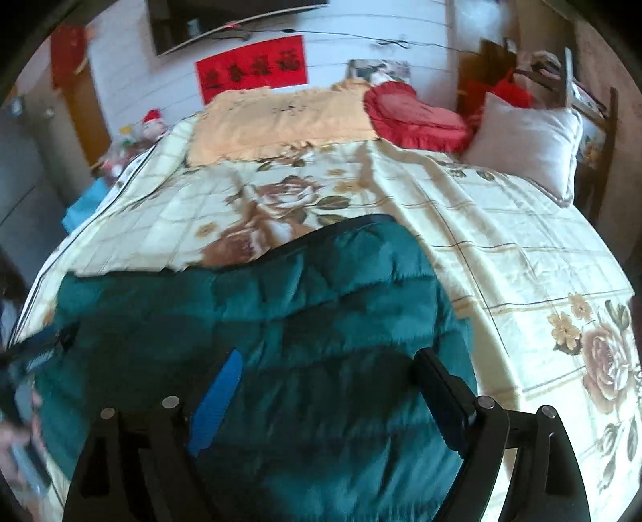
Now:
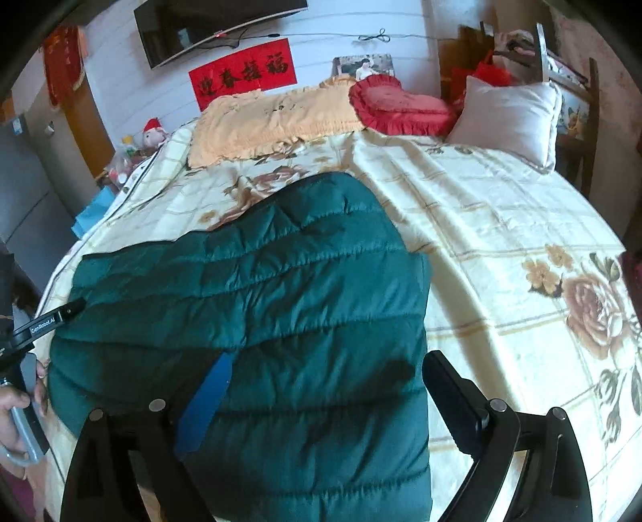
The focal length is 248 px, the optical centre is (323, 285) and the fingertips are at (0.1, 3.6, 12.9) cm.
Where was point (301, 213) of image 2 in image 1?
[340, 276]
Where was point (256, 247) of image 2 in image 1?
[283, 313]
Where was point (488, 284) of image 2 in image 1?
[518, 343]
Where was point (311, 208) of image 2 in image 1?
[353, 271]
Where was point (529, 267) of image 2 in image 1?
[555, 321]
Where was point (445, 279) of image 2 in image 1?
[482, 342]
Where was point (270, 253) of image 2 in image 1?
[300, 323]
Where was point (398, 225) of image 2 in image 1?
[435, 273]
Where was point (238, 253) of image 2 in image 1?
[258, 315]
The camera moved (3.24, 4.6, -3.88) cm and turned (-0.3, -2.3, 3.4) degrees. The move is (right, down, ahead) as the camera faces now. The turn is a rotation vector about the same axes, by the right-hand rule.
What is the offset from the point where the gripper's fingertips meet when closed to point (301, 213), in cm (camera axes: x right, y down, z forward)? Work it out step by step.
Match in image 1: (340, 276)
Lens distortion: small
Corrected for the turn = (340, 276) rotated by (0.3, 2.3, -3.4) degrees = (349, 273)
Shift in y = 273 - 213 = 60 px
Pixels from centre = 273 - 285 = -12 px
Depth = (focal length * move down - pixels from centre * move ahead) / shift = (248 * 4.6 - (-12) * (-3.88)) / 60 = (1140.8 - 46.56) / 60 = 1094.24 / 60 = 18.2 cm
Right of the camera = (x - centre x) * depth / focal length = (301 - 323) * 18.2 / 248 = -1.6 cm
Down from the camera = (y - centre y) * depth / focal length = (213 - 285) * 18.2 / 248 = -5.3 cm
From the fingertips = (right, down, depth) - fingertips = (-1.6, -5.3, 18.2) - (0.1, 3.6, 12.9) = (-1.7, -8.9, 5.3) cm
Is that point where the fingertips would close? no
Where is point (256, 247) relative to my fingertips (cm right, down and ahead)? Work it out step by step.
Match in image 1: (283, 313)
Lens distortion: small
Corrected for the turn = (283, 313) rotated by (0.3, 2.3, -3.4) degrees = (295, 314)
Shift in y = 314 - 247 = 67 px
Pixels from centre = 314 - 285 = 29 px
Depth = (focal length * move down - pixels from centre * move ahead) / shift = (248 * 4.6 - 29 * (-3.88)) / 67 = (1140.8 - (-112.52)) / 67 = 1253.32 / 67 = 18.7 cm
Right of the camera: about -5.2 cm
Down from the camera: about -2.9 cm
From the fingertips = (right, down, depth) - fingertips = (-5.2, -2.9, 18.7) - (0.1, 3.6, 12.9) = (-5.3, -6.5, 5.8) cm
Is that point where the fingertips would close? no
